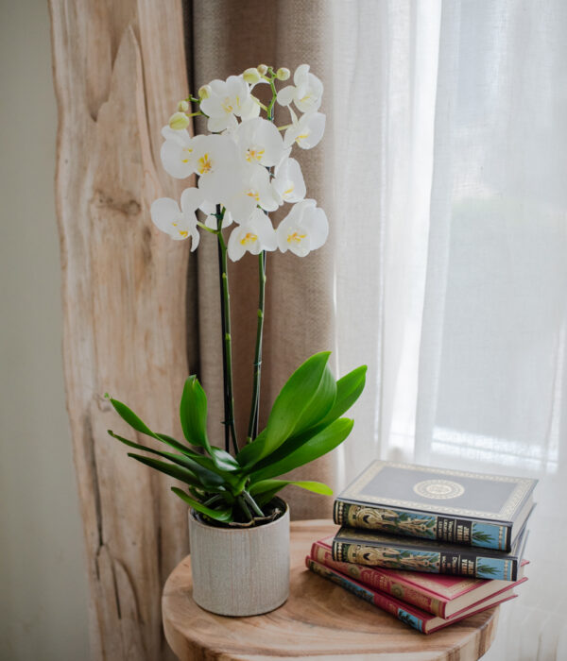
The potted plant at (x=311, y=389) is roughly 0.31 metres across.
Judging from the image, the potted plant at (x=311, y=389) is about 0.66 metres long.
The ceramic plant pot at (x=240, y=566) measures 0.12 metres across.
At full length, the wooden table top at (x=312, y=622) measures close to 0.41 metres.
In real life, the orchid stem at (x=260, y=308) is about 0.48 metres long.
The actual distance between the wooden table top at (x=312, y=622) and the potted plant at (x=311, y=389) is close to 0.30 metres.
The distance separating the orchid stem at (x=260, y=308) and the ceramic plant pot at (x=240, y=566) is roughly 0.32 metres.
